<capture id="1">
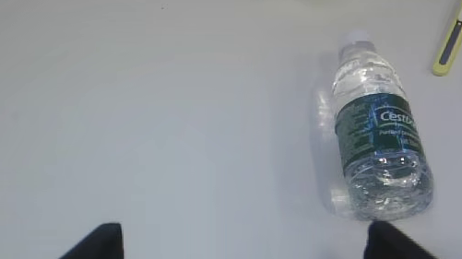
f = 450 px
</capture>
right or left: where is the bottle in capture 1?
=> Right.
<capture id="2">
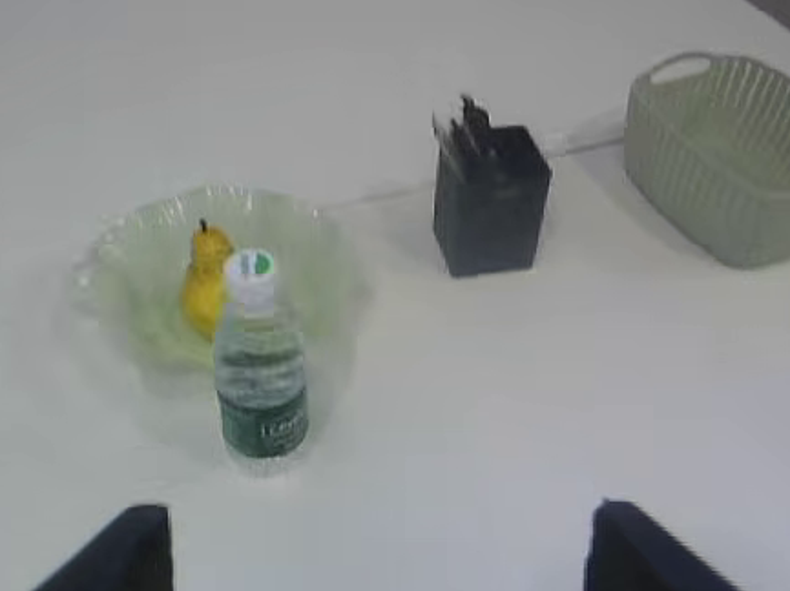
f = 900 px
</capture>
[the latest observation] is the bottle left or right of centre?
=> Left.
